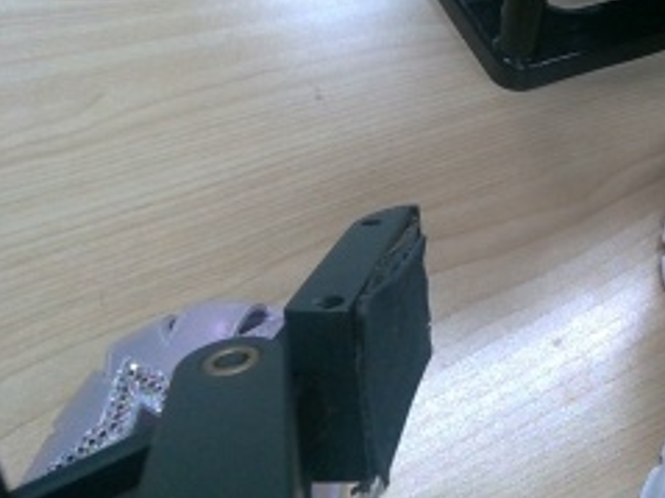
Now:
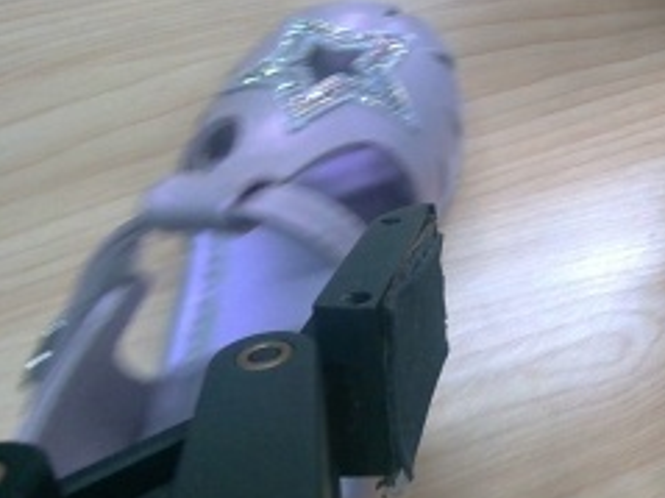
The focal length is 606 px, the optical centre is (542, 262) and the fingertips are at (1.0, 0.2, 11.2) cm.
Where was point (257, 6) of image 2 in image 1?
[110, 276]
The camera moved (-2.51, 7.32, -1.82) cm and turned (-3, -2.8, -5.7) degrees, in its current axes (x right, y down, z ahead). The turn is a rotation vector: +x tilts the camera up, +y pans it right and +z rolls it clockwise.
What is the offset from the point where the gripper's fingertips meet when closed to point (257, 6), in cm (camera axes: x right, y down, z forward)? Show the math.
Same point in image 1: (110, 276)
Lens distortion: small
Without the rotation = (110, 276) rotated by (3, 2.8, 5.7) degrees = (155, 204)
Shift in y = 204 - 6 = 198 px
Pixels from centre = 204 - 262 = -58 px
Depth = (focal length * move down - pixels from centre * move ahead) / shift = (606 * 7.32 - (-58) * (-1.82)) / 198 = (4435.92 - 105.56) / 198 = 4330.36 / 198 = 21.9 cm
Right of the camera = (x - centre x) * depth / focal length = (257 - 542) * 21.9 / 606 = -10.3 cm
Down from the camera = (y - centre y) * depth / focal length = (6 - 262) * 21.9 / 606 = -9.3 cm
Offset = (right, down, depth) - fingertips = (-10.3, -9.3, 21.9) - (1.0, 0.2, 11.2) = (-11.3, -9.5, 10.7) cm
Would the fingertips close on that exact spot? no
